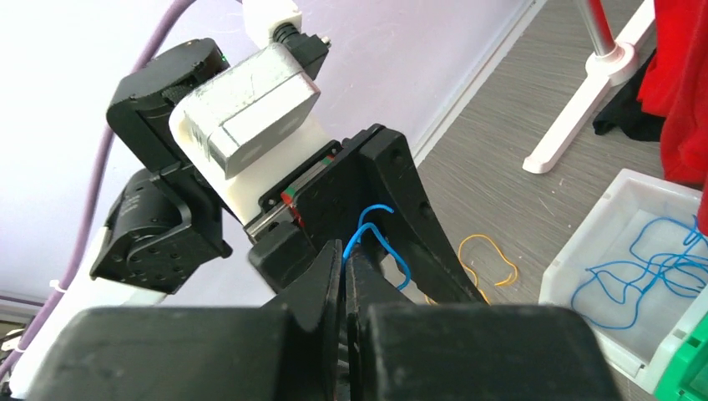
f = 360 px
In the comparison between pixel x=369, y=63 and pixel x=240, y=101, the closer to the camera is pixel x=240, y=101.
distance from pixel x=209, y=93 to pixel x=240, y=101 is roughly 12 millimeters
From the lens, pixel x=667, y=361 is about 305 millimeters away.
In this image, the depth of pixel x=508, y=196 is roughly 541 millimeters.
